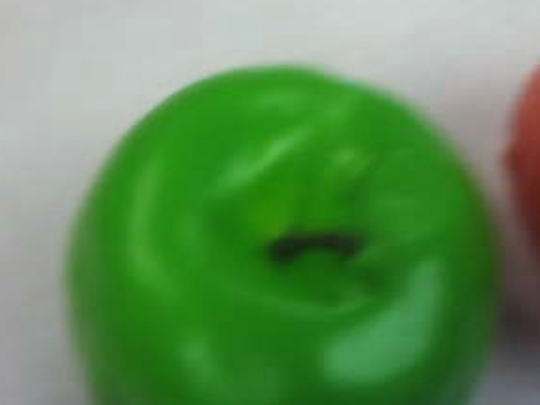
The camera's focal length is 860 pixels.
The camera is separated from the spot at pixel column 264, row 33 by 0.234 metres.
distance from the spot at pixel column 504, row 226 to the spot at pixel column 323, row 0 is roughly 0.081 metres
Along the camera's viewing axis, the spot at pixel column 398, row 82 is 0.230 metres out.
